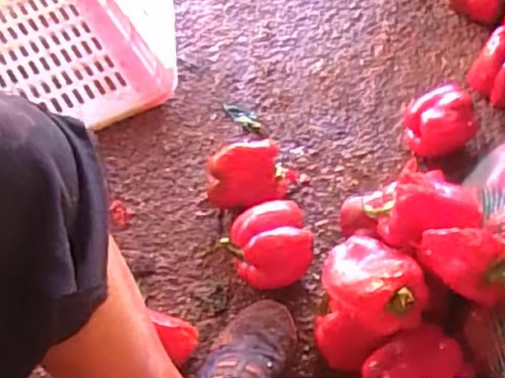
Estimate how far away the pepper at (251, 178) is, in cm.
83.5
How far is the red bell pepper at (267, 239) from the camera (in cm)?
78.5
